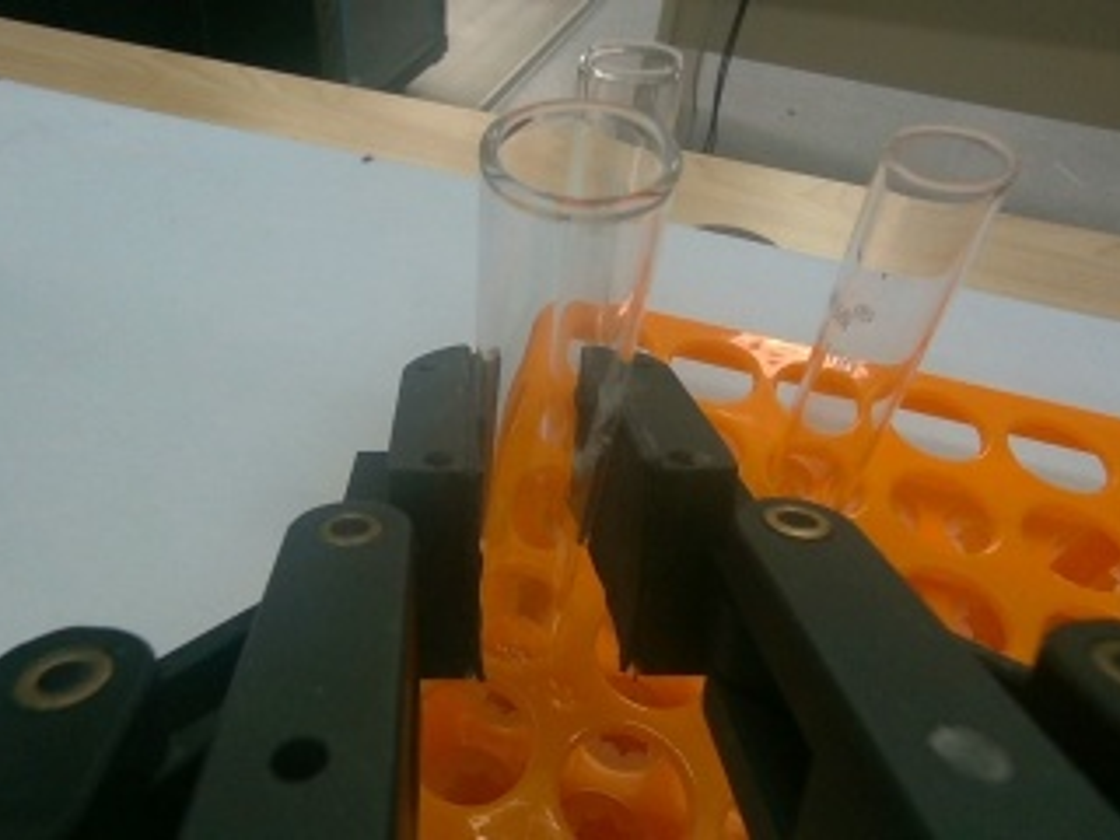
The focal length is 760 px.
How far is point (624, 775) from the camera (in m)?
0.105
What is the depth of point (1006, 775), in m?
0.046
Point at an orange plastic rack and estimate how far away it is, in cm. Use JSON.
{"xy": [565, 747], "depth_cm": 10.7}
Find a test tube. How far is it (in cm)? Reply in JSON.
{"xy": [946, 166], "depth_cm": 9.1}
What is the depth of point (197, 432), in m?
0.212
